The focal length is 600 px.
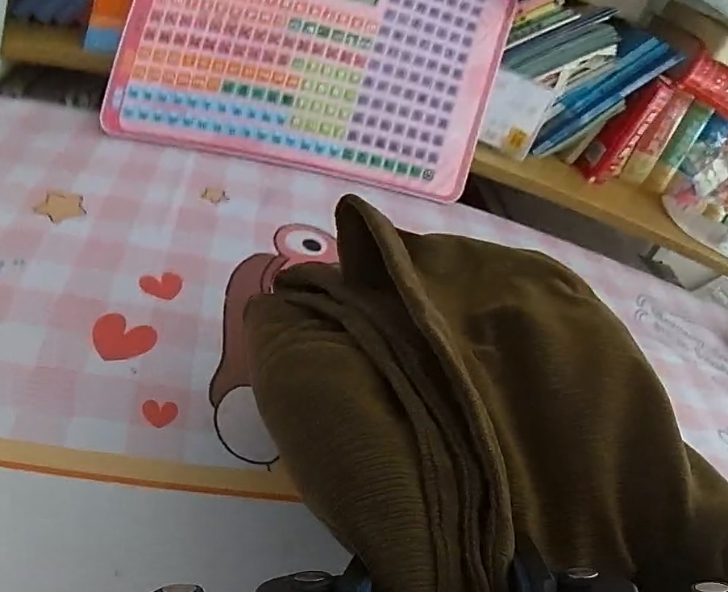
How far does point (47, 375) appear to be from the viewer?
0.249m

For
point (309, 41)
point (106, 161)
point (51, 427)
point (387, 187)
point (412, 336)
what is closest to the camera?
point (412, 336)

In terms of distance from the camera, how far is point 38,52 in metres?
0.445

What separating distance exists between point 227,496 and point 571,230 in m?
0.491

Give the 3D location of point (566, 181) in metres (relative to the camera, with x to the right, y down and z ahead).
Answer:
(0.205, -0.124, 0.593)

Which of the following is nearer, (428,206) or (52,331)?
(52,331)

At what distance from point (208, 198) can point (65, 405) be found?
20.0 centimetres

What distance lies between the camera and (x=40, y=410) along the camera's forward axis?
0.768 ft

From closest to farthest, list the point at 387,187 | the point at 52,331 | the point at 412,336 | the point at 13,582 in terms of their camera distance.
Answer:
the point at 412,336, the point at 13,582, the point at 52,331, the point at 387,187

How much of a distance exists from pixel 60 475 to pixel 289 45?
1.191 feet

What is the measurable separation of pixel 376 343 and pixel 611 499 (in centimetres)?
7.8

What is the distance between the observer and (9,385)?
0.237 m

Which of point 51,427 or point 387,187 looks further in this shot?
point 387,187

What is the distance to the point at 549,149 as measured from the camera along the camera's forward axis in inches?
24.14

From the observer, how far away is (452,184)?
519 mm

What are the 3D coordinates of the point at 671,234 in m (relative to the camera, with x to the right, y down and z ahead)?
(0.343, -0.081, 0.617)

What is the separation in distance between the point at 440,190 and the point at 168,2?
28.2 centimetres

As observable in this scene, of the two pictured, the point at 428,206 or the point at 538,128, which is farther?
the point at 538,128

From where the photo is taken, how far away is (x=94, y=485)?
0.216 m

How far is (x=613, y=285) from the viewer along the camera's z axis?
53.5 cm

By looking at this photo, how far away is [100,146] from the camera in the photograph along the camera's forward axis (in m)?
0.418

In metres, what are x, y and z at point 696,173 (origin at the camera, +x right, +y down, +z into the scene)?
(0.356, -0.148, 0.580)

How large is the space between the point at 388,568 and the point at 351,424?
33 millimetres
